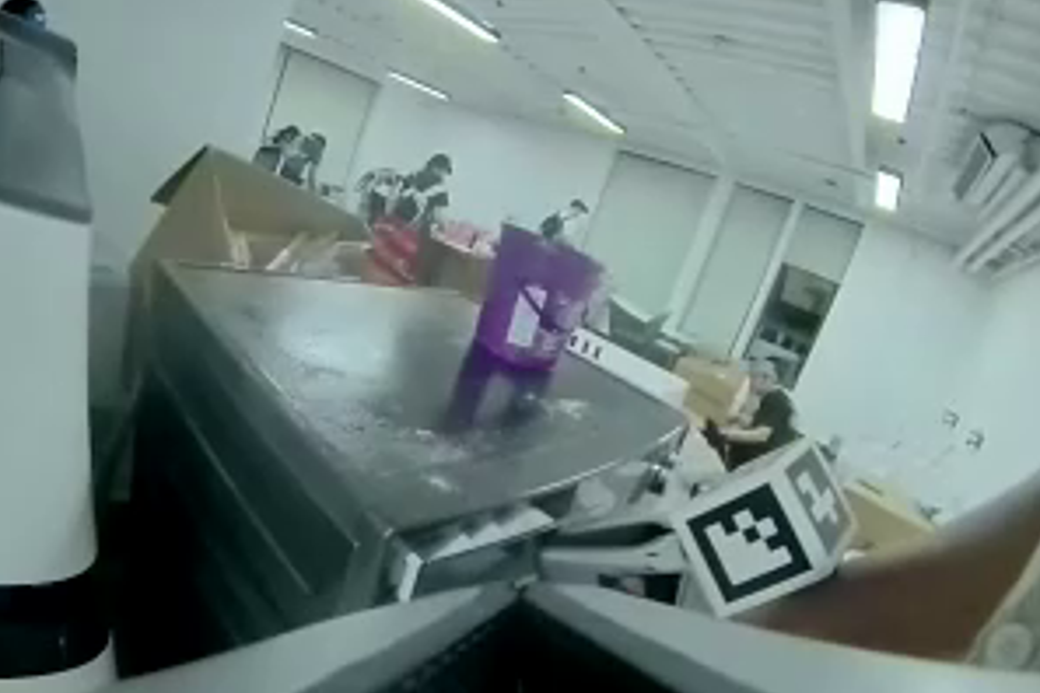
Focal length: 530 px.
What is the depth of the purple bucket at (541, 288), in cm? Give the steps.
Actual span ≈ 13.7 cm
Edge pixels: (487, 284), (578, 321)
Span in the image = √((578 − 487)² + (321 − 284)²) = 98 px
Depth = focal length × actual span / span in the image = 530 × 13.7 / 98 = 74.1 cm
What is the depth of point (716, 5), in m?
2.831
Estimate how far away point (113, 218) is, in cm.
120.8
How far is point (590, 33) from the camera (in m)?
3.933
